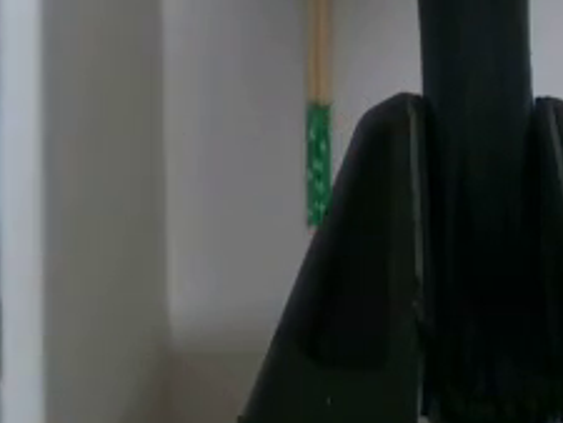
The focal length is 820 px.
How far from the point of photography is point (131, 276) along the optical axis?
0.448 m

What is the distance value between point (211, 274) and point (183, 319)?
0.100ft

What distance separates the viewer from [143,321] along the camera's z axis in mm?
461

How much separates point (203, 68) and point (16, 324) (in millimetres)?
193

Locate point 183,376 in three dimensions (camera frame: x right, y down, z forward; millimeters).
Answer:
(-54, 95, 499)

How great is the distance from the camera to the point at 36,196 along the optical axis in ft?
1.197

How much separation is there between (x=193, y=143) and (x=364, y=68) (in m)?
0.109

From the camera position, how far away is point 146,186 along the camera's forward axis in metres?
0.467

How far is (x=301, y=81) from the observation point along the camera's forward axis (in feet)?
1.585

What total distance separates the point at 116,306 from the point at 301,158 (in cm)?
13.2

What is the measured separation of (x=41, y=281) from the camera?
36.5 cm

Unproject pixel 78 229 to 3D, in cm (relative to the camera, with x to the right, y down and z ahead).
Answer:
(-9.0, 0.7, 39.5)

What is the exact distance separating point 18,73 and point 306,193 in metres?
0.176

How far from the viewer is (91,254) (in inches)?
15.96

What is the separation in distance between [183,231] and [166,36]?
0.115 m

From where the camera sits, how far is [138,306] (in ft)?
1.490

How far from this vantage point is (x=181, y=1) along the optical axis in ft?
1.608

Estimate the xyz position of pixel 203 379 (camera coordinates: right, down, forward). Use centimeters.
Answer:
(-4.3, 9.6, 49.8)
